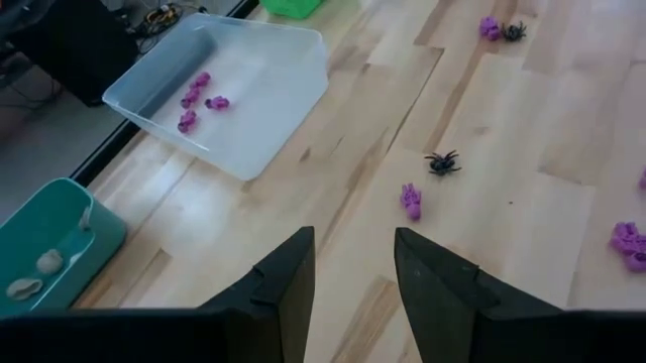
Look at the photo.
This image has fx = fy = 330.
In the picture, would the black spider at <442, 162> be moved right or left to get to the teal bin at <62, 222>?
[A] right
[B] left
[B]
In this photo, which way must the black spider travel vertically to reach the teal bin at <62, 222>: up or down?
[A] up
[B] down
[B]
